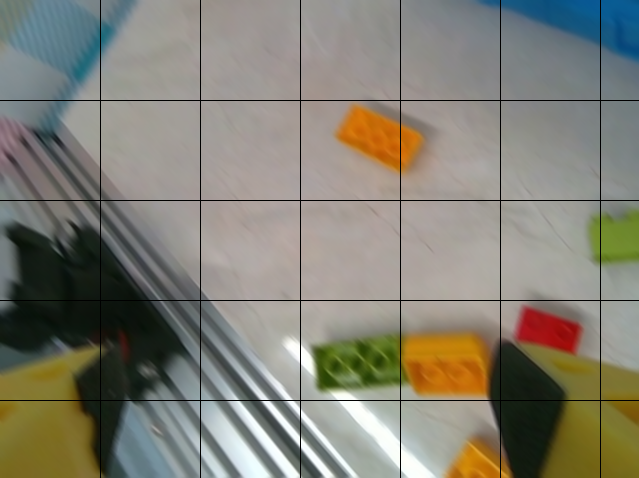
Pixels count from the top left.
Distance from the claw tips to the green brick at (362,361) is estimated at 244 millimeters.
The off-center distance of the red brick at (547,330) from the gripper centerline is 142 millimeters to the right.
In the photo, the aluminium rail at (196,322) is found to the left of the gripper.
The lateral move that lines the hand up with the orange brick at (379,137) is 58 millimeters to the right.
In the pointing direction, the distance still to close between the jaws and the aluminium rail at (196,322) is 258 millimeters.
